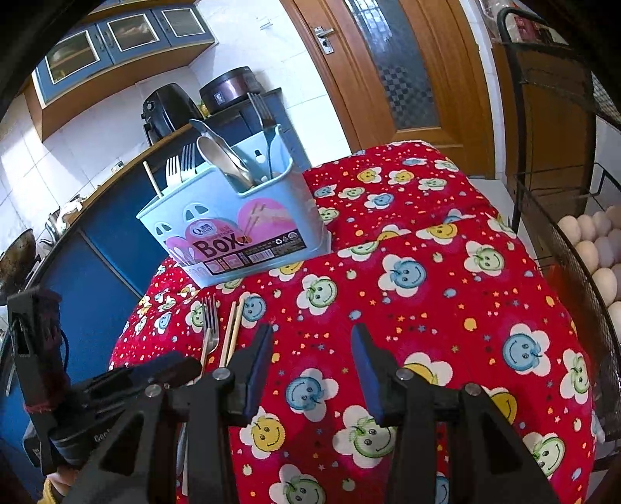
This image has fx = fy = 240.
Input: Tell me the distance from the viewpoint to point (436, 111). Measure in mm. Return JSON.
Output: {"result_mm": 921}
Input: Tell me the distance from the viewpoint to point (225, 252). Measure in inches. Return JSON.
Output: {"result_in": 9.5}
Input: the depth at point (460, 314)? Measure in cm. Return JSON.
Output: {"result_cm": 13.8}
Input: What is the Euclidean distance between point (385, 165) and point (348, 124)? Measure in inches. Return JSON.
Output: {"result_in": 42.2}
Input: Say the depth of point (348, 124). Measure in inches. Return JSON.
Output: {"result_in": 45.9}
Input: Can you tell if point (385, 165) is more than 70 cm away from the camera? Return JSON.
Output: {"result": false}
